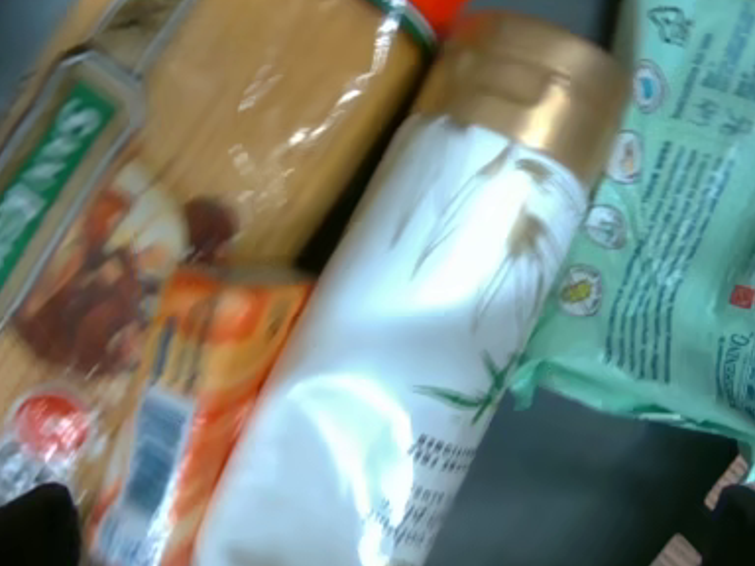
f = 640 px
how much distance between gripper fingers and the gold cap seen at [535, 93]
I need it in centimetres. About 9.1cm
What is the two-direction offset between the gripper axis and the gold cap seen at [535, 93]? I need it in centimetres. Right 3.2cm and up 5.1cm
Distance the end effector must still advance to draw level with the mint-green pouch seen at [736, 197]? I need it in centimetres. About 7.7cm
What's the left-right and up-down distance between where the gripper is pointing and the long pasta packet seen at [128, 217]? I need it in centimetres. Left 6.2cm and up 2.1cm
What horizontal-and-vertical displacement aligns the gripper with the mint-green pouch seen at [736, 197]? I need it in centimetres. Right 8.5cm and up 2.6cm
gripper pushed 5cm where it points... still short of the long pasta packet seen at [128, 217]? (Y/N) Y
